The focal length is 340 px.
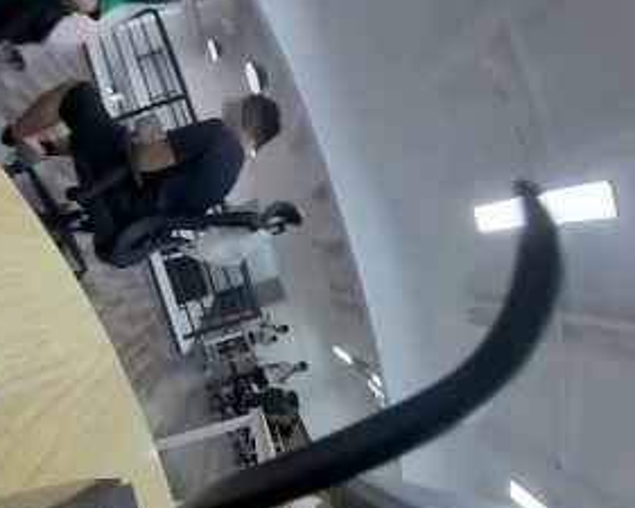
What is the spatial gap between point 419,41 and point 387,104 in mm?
886

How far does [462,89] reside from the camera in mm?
3816

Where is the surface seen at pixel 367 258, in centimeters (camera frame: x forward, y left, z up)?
(418.9, -59.3, -4.9)

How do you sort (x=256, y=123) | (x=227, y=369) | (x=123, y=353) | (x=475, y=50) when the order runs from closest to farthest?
(x=256, y=123), (x=123, y=353), (x=475, y=50), (x=227, y=369)

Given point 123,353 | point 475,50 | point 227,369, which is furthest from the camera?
point 227,369

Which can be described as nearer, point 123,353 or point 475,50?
point 123,353

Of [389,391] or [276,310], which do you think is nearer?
[389,391]

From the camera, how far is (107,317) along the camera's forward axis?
193.9 centimetres

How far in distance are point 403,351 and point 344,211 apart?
73.59 inches

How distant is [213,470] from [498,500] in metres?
3.997

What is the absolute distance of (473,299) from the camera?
14.615 ft

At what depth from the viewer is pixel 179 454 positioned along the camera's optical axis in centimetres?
241.2

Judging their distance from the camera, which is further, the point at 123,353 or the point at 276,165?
the point at 276,165

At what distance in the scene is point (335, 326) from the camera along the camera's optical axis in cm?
599.1

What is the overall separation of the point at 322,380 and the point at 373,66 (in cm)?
496.9

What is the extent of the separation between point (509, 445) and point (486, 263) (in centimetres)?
231.6

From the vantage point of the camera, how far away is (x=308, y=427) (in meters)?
5.870

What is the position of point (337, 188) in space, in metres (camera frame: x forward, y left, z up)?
(4.144, -0.248, 0.773)

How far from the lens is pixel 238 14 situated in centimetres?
555.4

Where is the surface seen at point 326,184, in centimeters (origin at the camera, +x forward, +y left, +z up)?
(421.0, -12.0, 84.3)

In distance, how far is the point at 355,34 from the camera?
430.6cm

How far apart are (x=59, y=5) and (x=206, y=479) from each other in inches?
152.21

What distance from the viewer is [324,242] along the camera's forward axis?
5847mm
